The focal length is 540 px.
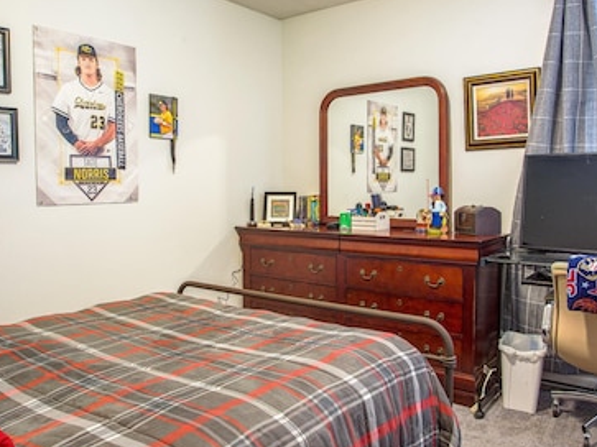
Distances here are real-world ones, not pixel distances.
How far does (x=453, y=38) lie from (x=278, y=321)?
2403 millimetres

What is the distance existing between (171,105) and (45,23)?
0.92 meters

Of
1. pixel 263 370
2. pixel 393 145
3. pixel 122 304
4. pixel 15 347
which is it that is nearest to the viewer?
pixel 263 370

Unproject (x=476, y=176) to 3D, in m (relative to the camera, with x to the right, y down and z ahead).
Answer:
(1.19, -0.31, 3.59)

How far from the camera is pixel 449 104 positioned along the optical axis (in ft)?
12.0

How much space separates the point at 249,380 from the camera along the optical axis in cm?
161

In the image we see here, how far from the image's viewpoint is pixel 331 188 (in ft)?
13.9

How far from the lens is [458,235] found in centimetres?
324

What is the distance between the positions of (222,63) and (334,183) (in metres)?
1.24

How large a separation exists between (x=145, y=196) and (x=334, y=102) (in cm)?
163

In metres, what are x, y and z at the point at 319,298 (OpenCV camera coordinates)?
(0.15, 0.51, 3.73)

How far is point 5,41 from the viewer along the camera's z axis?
9.25ft

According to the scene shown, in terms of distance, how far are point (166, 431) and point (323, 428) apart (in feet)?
1.39

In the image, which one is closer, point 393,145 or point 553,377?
point 553,377

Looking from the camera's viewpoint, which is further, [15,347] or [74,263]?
[74,263]

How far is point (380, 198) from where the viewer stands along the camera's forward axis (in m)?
3.98

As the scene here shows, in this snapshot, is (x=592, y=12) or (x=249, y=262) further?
(x=249, y=262)

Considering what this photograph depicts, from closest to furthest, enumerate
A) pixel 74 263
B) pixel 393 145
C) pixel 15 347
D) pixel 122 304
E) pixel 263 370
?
pixel 263 370 → pixel 15 347 → pixel 122 304 → pixel 74 263 → pixel 393 145

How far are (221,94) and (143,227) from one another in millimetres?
1193

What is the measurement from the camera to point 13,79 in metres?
2.88

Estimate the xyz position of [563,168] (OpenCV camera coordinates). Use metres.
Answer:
(1.48, -0.31, 2.99)

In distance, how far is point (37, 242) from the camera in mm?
3028

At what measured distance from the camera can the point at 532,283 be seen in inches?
111
